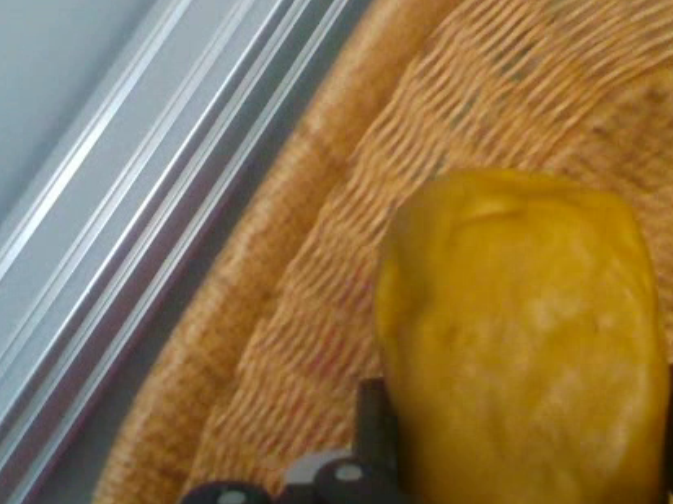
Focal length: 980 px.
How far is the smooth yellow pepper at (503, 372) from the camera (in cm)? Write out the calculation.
Real span: about 4.6 cm
Edges: (387, 375), (668, 370)
Span in pixels = sqrt((668 - 387)^2 + (375 - 370)^2) = 281 px
Depth = focal length * real span / span in pixels = 980 * 4.6 / 281 = 16.0 cm
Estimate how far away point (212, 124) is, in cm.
35.8
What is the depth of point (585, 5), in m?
0.299
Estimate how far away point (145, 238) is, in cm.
35.1
